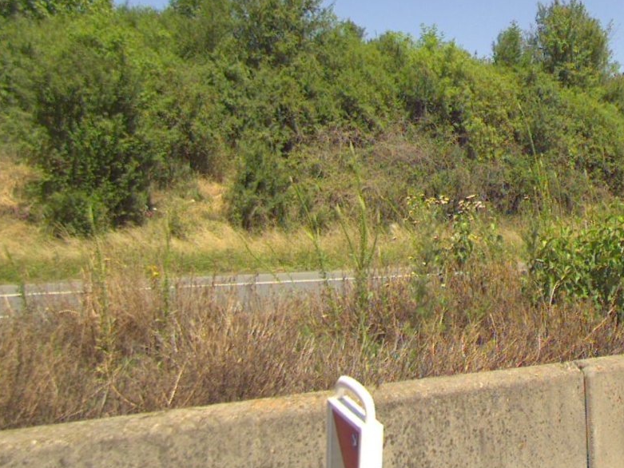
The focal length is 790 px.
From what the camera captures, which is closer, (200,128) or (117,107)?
(117,107)

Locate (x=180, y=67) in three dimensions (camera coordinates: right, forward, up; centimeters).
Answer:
(-436, 2755, 547)

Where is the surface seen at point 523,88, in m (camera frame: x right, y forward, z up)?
(8.78, 31.61, 5.81)

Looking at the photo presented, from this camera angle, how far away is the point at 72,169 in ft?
43.3

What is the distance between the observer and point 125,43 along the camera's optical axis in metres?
25.8

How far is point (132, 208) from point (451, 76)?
14217mm

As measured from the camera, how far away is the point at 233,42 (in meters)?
29.8

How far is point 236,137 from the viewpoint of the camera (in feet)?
83.6

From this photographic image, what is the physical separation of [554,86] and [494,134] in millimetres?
4574

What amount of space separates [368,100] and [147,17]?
1104 centimetres

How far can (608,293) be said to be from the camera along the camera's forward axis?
11.6 ft

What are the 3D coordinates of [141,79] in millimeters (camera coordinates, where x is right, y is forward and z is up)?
(-5253, 25720, 4686)

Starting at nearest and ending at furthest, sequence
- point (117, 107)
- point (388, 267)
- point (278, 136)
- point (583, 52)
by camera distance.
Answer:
1. point (388, 267)
2. point (117, 107)
3. point (278, 136)
4. point (583, 52)

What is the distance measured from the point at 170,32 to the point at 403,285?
27.7 m

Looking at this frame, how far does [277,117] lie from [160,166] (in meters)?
4.60

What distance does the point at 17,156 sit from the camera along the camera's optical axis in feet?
42.4

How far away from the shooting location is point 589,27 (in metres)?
37.5

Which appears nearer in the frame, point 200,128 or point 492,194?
point 200,128

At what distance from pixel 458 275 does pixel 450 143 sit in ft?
83.2

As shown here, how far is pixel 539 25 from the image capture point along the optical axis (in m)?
40.2

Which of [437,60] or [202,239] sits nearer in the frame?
[202,239]

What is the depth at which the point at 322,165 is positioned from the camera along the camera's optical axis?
27.6m

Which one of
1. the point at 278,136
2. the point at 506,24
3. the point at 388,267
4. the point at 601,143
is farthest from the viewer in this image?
the point at 506,24
